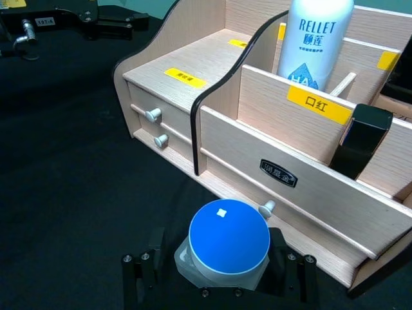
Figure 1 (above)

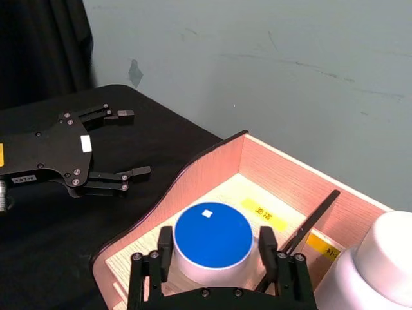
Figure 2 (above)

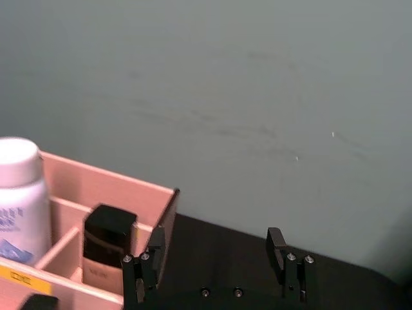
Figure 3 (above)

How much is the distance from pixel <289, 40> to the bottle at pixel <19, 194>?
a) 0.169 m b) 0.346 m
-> b
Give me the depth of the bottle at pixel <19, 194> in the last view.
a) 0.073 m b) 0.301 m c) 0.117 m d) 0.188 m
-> d
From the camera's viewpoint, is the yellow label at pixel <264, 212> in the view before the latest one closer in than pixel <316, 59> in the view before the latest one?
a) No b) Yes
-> b
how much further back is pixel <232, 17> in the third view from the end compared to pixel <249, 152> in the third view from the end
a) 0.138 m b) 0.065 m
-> a
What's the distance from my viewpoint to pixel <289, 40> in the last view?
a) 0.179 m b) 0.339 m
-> b
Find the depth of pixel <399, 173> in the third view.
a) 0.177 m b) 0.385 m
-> b
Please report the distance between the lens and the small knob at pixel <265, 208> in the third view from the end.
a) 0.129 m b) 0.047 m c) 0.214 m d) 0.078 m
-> c
